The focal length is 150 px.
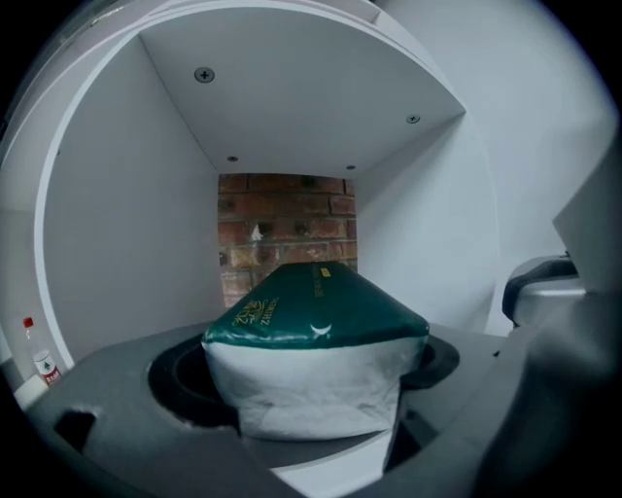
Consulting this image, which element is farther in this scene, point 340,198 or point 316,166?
point 340,198

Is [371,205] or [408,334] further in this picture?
[371,205]

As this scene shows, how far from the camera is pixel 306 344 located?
0.061m

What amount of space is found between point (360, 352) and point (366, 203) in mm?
239

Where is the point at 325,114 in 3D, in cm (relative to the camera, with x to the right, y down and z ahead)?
(1.3, -12.8, 11.1)

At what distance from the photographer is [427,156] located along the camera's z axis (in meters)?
0.125

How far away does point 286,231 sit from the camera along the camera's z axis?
332mm

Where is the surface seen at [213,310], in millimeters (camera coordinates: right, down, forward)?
(-133, 85, 168)

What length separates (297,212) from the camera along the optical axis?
33.8cm

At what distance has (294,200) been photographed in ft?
1.095

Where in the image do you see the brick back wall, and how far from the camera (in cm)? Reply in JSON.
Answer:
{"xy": [287, 219], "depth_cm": 33.1}

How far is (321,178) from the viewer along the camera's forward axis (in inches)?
13.83

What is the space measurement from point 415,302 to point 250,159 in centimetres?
29.9

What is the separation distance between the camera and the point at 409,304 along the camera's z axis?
171 mm

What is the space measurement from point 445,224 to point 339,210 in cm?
26.8

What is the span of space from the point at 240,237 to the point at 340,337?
0.982 ft

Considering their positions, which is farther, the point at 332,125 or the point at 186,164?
the point at 332,125

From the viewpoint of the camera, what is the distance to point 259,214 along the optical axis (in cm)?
31.1
